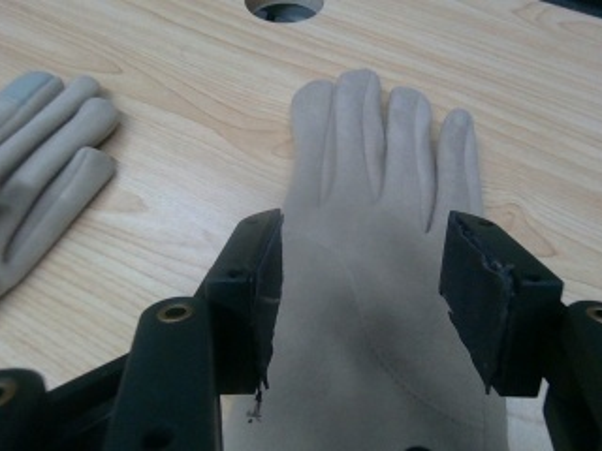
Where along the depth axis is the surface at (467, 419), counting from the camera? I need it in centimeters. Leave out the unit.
10.9
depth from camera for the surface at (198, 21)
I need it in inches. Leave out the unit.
9.7
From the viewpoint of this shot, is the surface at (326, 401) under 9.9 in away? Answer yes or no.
yes
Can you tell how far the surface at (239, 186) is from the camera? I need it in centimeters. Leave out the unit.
18.3
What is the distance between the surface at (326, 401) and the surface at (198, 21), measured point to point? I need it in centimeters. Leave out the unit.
22.7
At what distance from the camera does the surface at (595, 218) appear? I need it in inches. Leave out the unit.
6.8
